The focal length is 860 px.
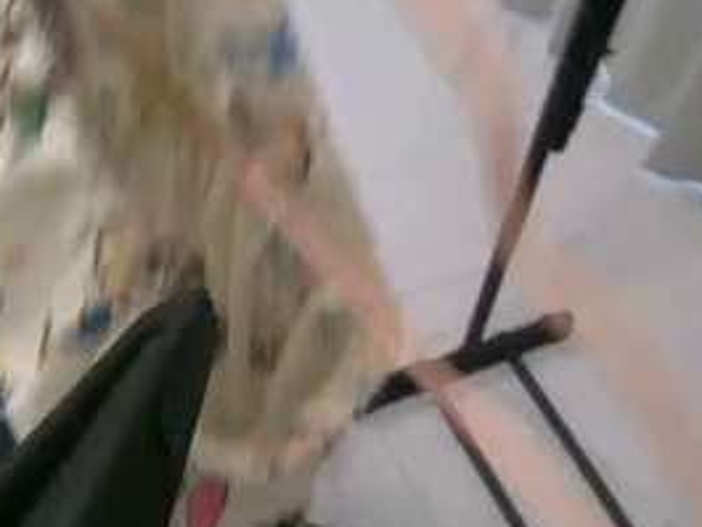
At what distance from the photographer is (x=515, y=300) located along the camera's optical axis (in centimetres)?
139.7

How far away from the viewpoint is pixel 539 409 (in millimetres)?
1258

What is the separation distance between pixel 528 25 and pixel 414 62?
30.7 centimetres

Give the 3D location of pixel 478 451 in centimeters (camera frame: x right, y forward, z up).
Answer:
(18.5, 120.6, -27.1)

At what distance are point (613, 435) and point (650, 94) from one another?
0.748 metres

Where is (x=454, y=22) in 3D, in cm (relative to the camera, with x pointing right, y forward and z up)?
(22.5, 184.4, 50.9)

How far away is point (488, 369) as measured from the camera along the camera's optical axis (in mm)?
1298

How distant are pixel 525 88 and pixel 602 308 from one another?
1.819 feet

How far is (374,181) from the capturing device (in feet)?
5.015

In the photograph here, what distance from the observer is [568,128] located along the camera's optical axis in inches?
36.94

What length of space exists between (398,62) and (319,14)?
19.7 centimetres

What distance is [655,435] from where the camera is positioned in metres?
1.257

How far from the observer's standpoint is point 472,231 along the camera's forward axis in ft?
4.857

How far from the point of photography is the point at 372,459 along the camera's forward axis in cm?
118.3

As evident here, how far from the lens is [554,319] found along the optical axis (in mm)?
1363

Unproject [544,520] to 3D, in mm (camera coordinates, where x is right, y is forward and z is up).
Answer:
(270, 1148, -359)

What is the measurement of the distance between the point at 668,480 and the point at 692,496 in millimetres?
42
